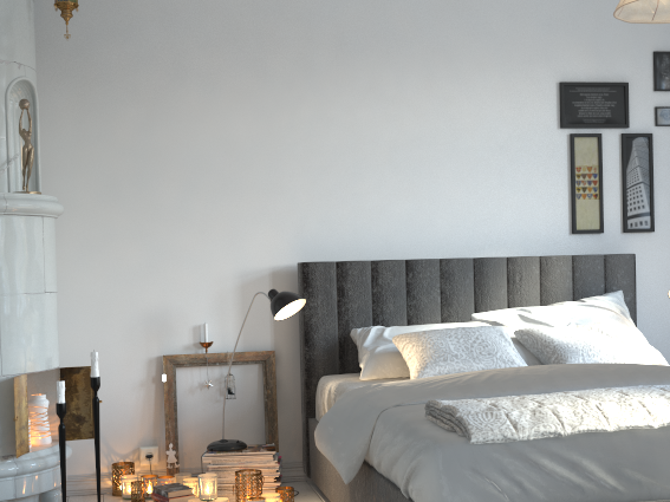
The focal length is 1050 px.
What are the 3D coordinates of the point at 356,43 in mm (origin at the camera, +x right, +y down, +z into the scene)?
(102, -1004, 5112)

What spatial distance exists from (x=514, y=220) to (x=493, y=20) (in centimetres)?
99

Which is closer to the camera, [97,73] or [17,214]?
[17,214]

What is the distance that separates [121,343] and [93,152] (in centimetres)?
89

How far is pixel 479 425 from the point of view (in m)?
2.95

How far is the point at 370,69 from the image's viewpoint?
16.8 ft

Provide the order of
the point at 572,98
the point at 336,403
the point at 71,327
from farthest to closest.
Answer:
the point at 572,98 > the point at 71,327 > the point at 336,403

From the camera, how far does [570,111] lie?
209 inches

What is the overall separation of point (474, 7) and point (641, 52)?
907 mm

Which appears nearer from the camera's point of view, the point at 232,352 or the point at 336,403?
the point at 336,403

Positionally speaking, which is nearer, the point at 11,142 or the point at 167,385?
the point at 11,142

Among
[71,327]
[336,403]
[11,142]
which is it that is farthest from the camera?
[71,327]

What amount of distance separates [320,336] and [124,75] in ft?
4.98

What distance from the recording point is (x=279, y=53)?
5.04 m

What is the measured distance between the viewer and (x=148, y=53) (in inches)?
194

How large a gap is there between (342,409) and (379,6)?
2157 millimetres

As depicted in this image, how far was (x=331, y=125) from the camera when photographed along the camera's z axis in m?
5.08

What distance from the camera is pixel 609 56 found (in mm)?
5361

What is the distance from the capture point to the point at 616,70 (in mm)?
5368

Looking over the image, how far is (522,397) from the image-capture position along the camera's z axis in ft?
10.6

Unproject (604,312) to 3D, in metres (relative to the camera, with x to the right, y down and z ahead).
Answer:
(1.27, 0.29, 4.93)

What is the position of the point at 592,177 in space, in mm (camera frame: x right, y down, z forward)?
(1301, -369, 5323)

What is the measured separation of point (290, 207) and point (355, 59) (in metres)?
0.79
